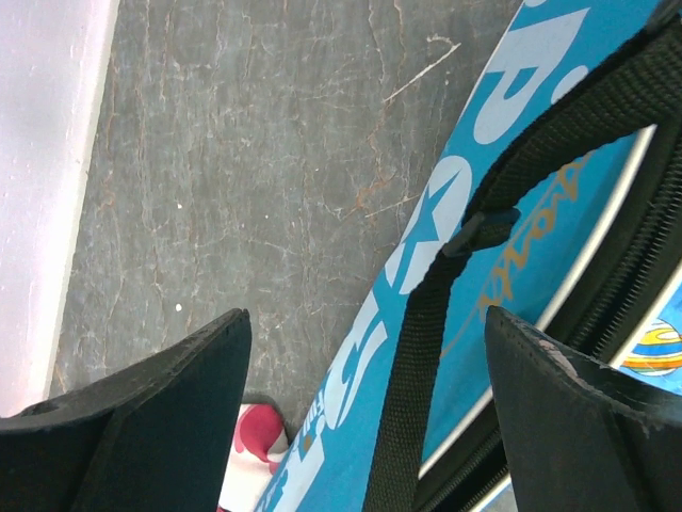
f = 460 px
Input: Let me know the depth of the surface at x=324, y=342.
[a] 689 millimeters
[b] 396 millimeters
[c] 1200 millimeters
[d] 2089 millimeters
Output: [b]
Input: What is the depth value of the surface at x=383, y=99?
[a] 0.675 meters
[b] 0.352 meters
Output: [b]
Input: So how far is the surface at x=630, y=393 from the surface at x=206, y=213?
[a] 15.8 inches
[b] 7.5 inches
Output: [a]
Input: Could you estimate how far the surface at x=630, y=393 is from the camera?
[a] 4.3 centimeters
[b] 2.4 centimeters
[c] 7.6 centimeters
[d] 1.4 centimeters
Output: [c]
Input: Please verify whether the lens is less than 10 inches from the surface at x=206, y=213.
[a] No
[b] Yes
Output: [a]
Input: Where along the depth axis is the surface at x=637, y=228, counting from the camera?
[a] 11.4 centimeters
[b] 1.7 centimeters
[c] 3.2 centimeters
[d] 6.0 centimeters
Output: [a]
